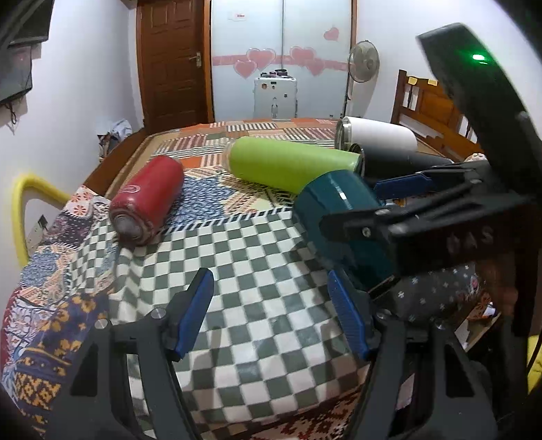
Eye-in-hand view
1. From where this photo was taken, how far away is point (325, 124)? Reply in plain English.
Somewhere near 121.3 centimetres.
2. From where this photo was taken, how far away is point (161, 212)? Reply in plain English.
Somewhere near 19.6 centimetres.
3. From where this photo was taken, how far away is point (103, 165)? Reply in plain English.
Somewhere near 57.7 centimetres.
